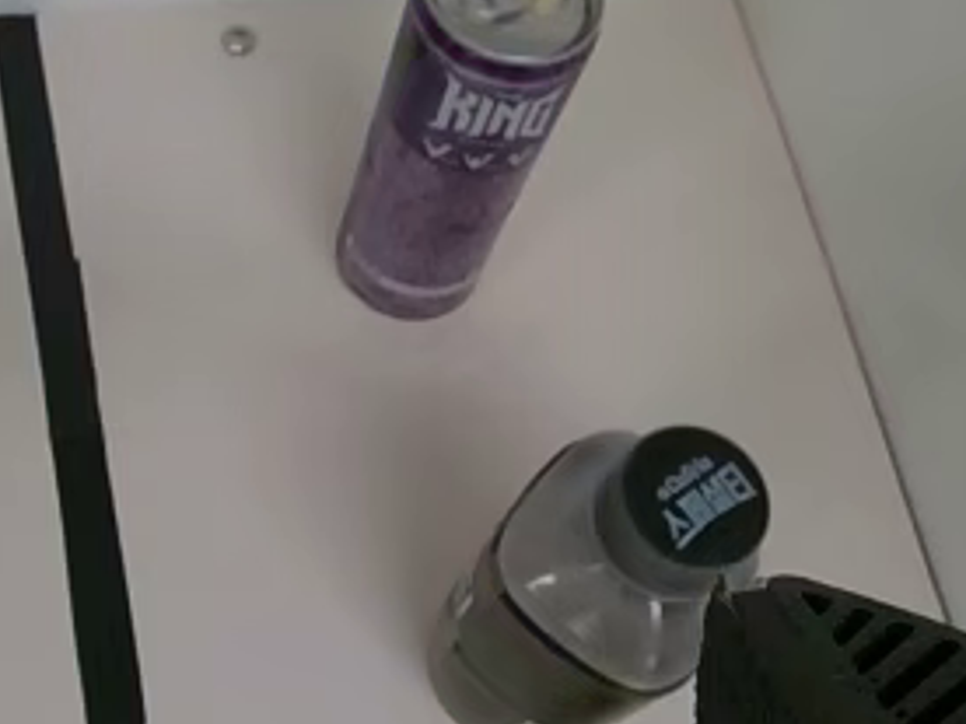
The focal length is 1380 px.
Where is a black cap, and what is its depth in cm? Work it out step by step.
Position in the image: (694, 498)
Opposite edges: (617, 500), (768, 500)
Size in pixels = 768 − 617 = 151 px
True size ≈ 3.8 cm
Depth = focal length × true size ÷ size in pixels = 1380 × 3.8 ÷ 151 = 34.7 cm
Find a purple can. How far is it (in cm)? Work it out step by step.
Position in the image: (509, 1)
Opposite edges: (386, 79), (534, 153)
Size in pixels = √((534 − 386)² + (153 − 79)²) = 165 px
True size ≈ 5.1 cm
Depth = focal length × true size ÷ size in pixels = 1380 × 5.1 ÷ 165 = 42.7 cm
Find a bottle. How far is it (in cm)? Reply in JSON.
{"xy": [572, 624], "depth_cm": 36.0}
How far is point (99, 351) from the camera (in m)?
0.504
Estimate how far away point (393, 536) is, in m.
0.496
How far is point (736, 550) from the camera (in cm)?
33.0
